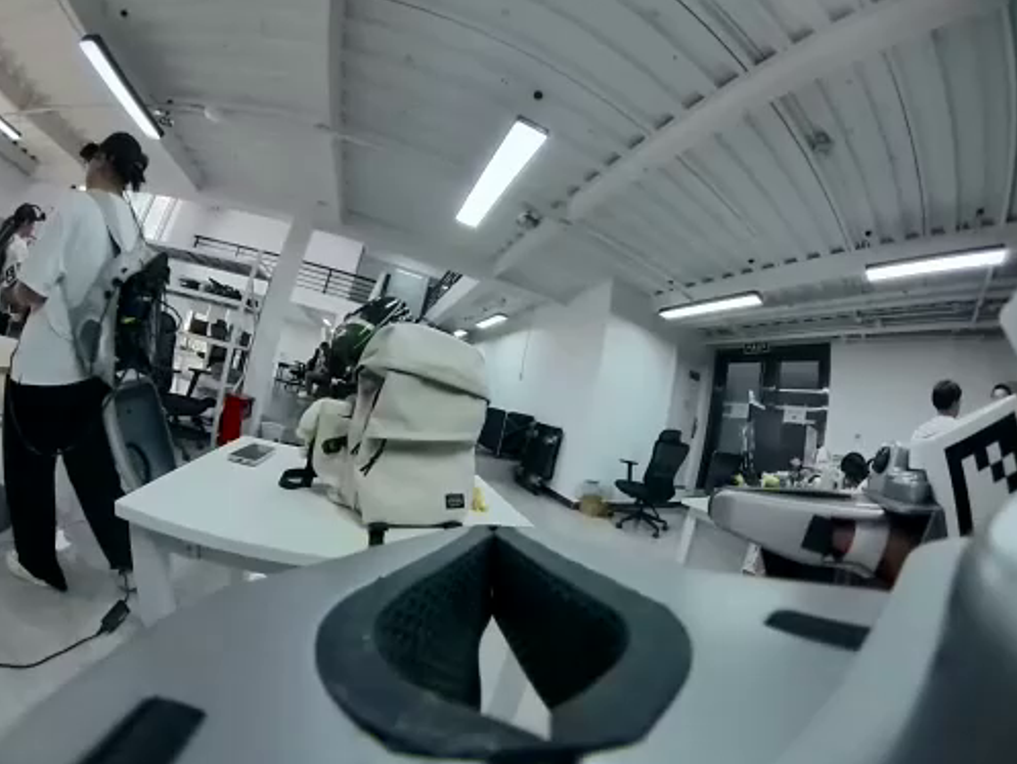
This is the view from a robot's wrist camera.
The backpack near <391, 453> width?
Best guess: 344 millimeters.
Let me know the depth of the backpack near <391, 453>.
Approximately 571 millimeters.
